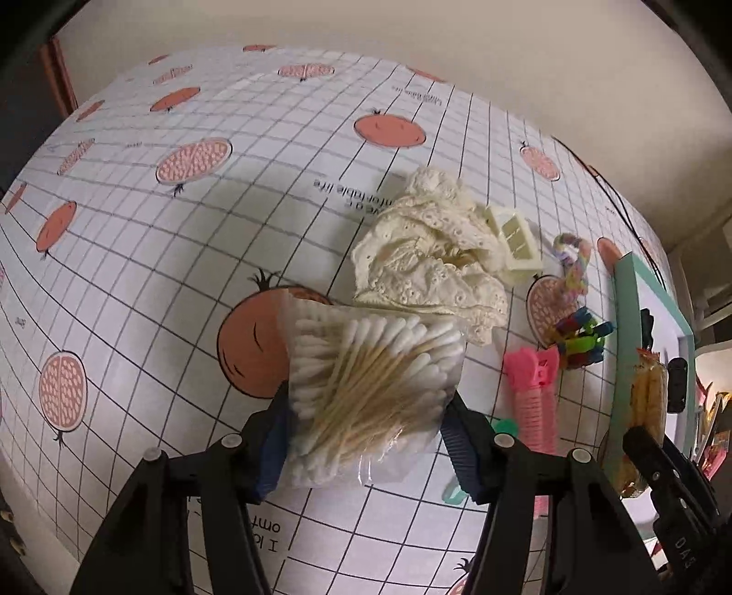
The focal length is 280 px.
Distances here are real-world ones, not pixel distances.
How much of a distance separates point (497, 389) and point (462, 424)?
0.08 m

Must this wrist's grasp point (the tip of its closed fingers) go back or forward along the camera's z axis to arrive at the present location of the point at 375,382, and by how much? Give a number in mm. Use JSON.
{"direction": "back", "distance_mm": 32}

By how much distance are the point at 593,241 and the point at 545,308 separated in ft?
0.48

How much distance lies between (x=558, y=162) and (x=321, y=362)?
1.304 ft

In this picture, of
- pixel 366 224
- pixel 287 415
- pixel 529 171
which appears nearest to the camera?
pixel 287 415

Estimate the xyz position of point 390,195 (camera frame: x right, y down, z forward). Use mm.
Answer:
(19, -86, 190)

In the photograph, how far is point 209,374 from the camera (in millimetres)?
130

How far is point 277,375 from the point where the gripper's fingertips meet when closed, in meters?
0.04

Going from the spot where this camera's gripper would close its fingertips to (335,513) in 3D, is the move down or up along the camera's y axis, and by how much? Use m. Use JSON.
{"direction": "down", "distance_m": 0.066}

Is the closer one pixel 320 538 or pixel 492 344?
pixel 320 538

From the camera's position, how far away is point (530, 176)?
0.24 metres

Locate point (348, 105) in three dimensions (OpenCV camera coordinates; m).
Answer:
(-0.017, -0.214, 0.229)

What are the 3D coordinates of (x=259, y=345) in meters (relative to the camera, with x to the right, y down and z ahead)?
(-0.056, 0.016, 0.140)

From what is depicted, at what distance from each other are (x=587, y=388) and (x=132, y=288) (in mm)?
336

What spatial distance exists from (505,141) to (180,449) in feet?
1.34

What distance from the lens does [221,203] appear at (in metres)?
0.17

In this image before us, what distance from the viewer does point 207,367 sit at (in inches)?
5.18

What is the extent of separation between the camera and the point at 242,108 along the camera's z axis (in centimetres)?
21.1

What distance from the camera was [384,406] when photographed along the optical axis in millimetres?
98

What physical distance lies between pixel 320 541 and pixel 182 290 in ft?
0.53

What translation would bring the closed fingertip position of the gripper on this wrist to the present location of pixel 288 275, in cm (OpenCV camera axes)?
(-4.3, -5.7, 2.6)

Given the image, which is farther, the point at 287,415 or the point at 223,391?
the point at 223,391

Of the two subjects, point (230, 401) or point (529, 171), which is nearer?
point (230, 401)

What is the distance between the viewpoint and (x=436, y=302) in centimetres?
11.8

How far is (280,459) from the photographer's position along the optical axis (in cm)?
8.5

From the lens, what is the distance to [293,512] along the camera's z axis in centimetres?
11.4

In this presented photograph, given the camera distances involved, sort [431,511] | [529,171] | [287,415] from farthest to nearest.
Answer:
[529,171], [431,511], [287,415]
